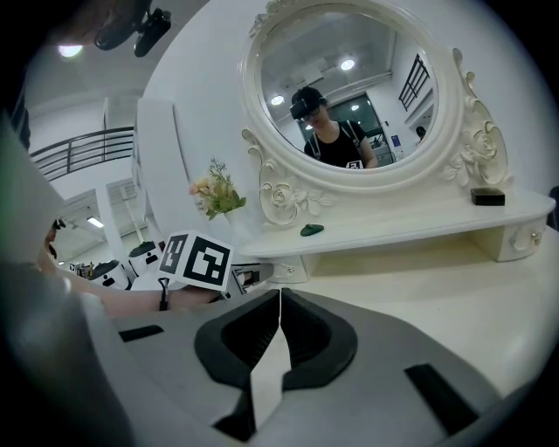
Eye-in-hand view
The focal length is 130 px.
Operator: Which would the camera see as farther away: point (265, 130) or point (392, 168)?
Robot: Point (265, 130).
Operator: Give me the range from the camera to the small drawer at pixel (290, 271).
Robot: ~27.0 cm.
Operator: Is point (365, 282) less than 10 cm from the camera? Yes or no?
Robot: No.
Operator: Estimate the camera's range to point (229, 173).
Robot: ~32.8 cm.
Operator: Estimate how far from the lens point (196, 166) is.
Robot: ~58.0 cm.
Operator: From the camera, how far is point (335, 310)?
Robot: ~7.0 cm.
